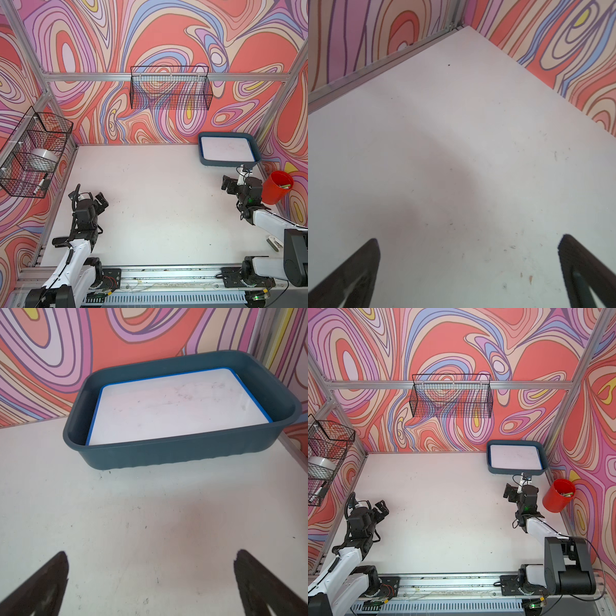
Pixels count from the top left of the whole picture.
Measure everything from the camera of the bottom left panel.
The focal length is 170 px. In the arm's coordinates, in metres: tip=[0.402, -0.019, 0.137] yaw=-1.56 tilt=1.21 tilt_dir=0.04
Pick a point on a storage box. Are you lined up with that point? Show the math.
Storage box: at (177, 453)
Where the gripper would land if lowered vertically: (164, 597)
Error right in the image ≈ 0.027 m
Error up in the image ≈ 0.161 m
Image right, in the arm's axes = (cos(yaw), sin(yaw)) = (cos(-1.56), sin(-1.56)) = (0.011, -1.000)
Image up, in the arm's axes = (-sin(yaw), cos(yaw)) = (1.000, 0.011)
Move = error right × image right + error up × image up = 0.027 × (0.011, -1.000) + 0.161 × (1.000, 0.011) = (0.161, -0.025) m
Goal = tip + move = (0.402, -0.019) + (0.161, -0.025) = (0.563, -0.044) m
Length of the move = √(0.161² + (-0.025)²) = 0.163 m
Lined up (within 0.02 m)? 0.163 ≥ 0.02, so no
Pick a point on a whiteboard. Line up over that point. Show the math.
Whiteboard: at (177, 409)
Where the gripper would land if lowered vertically: (164, 597)
Error right in the image ≈ 0.036 m
Error up in the image ≈ 0.265 m
Image right, in the arm's axes = (cos(yaw), sin(yaw)) = (cos(-1.56), sin(-1.56)) = (0.011, -1.000)
Image up, in the arm's axes = (-sin(yaw), cos(yaw)) = (1.000, 0.011)
Move = error right × image right + error up × image up = 0.036 × (0.011, -1.000) + 0.265 × (1.000, 0.011) = (0.265, -0.033) m
Goal = tip + move = (0.402, -0.019) + (0.265, -0.033) = (0.667, -0.052) m
Length of the move = √(0.265² + (-0.033)²) = 0.267 m
Already lined up (within 0.02 m)? 0.267 ≥ 0.02, so no
